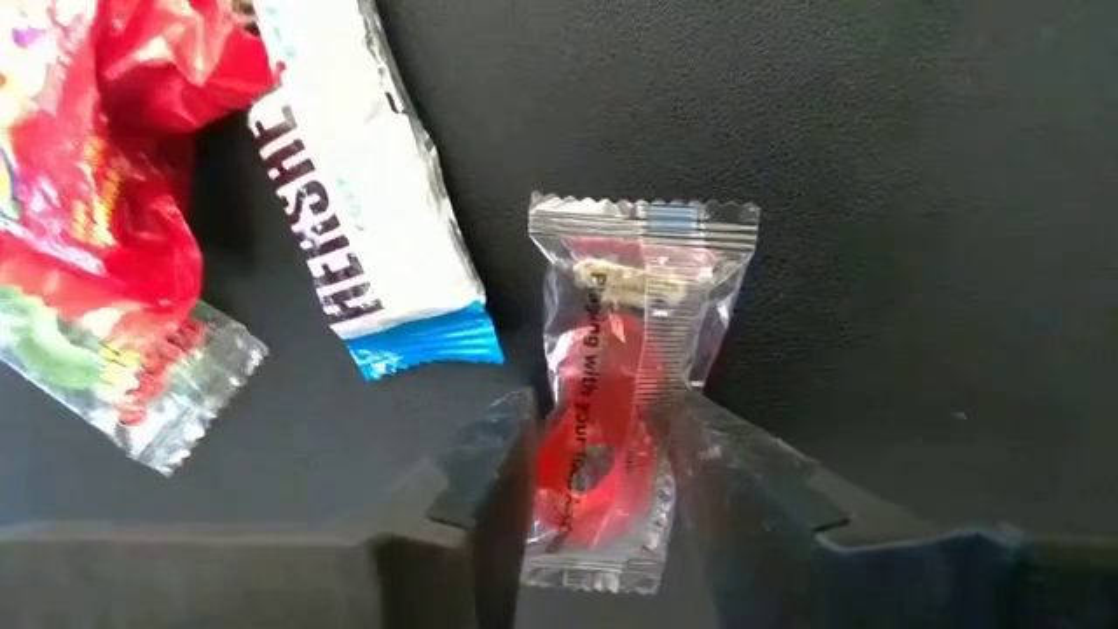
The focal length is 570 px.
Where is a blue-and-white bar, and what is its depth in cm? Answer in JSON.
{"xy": [358, 208], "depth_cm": 8.5}
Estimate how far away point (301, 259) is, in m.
0.098
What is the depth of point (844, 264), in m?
0.081
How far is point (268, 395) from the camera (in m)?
0.108
